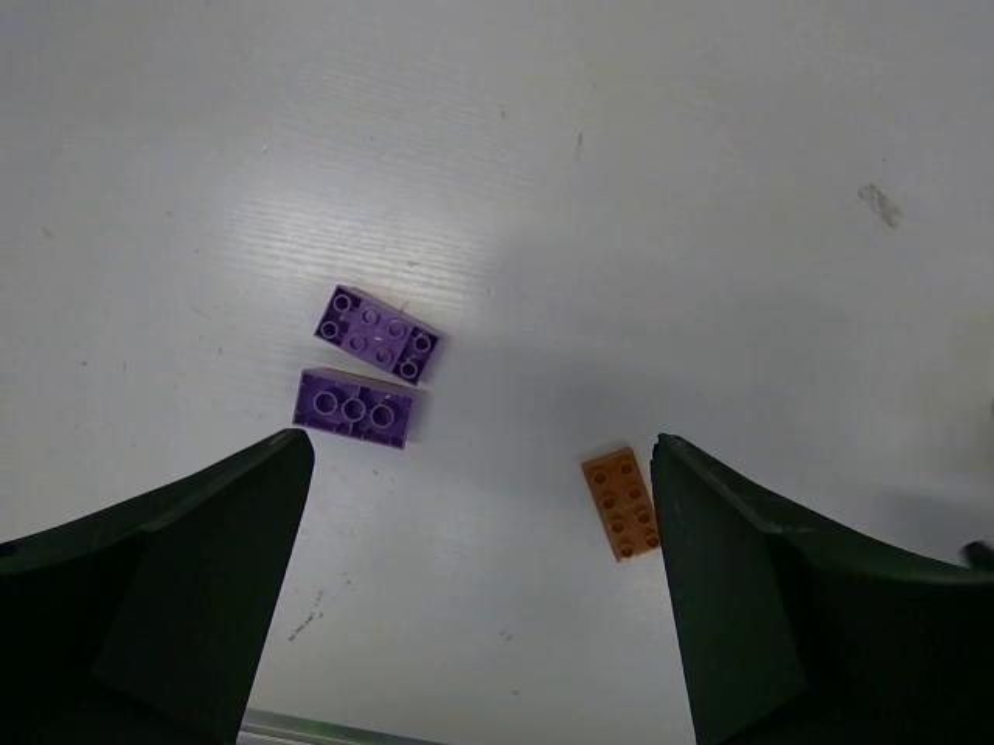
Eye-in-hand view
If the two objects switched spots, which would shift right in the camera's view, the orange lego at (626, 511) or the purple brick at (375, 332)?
the purple brick
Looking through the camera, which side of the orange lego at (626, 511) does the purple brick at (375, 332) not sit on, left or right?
right
